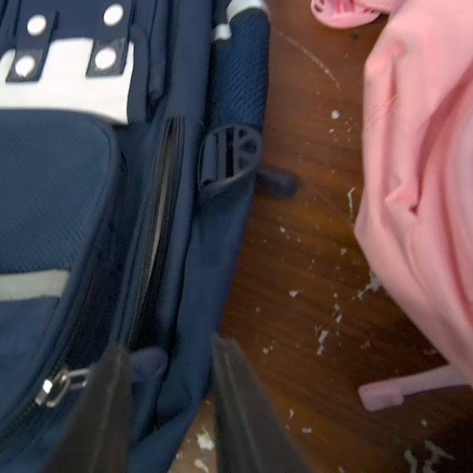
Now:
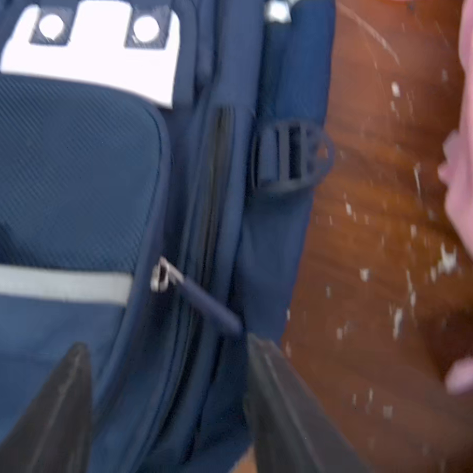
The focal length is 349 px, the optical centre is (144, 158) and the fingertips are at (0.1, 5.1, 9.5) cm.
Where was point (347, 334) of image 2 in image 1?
[272, 353]
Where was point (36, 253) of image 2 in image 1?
out of view
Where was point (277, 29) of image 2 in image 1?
[222, 50]
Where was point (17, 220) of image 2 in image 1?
out of view
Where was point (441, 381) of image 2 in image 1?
[359, 401]
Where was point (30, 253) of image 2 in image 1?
out of view
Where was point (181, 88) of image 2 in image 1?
[135, 106]
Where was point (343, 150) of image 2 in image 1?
[282, 173]
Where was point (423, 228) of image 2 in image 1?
[353, 248]
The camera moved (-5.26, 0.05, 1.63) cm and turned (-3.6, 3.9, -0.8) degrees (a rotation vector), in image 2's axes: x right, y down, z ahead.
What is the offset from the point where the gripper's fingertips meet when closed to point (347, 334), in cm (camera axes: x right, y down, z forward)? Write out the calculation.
Match in image 1: (272, 353)
Lens distortion: small
Without the rotation = (272, 353) rotated by (3.6, -3.9, 0.8) degrees = (240, 323)
Shift in x = 240 − 347 = -107 px
Pixels from centre = 240 − 144 = 96 px
Depth = (focal length × move right − pixels from centre × move ahead) / shift = (349 × (-5.26) − 96 × 1.63) / (-107) = (-1835.74 − 156.48) / (-107) = -1992.22 / (-107) = 18.6 cm
Right of the camera ≈ 10.8 cm
Down from the camera ≈ 8.8 cm
From the fingertips = (right, down, depth) − fingertips = (10.8, 8.8, 18.6) − (0.1, 5.1, 9.5) = (10.7, 3.7, 9.1) cm
Between the fingers? no
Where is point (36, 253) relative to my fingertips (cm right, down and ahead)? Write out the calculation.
Match in image 1: out of view, so can't triangulate
Depth ≈ 15.5 cm
Right of the camera ≈ -4.8 cm
Down from the camera ≈ 4.0 cm
From the fingertips = (right, down, depth) − fingertips = (-4.8, 4.0, 15.5) − (0.1, 5.1, 9.5) = (-4.9, -1.1, 6.0) cm
Between the fingers? no
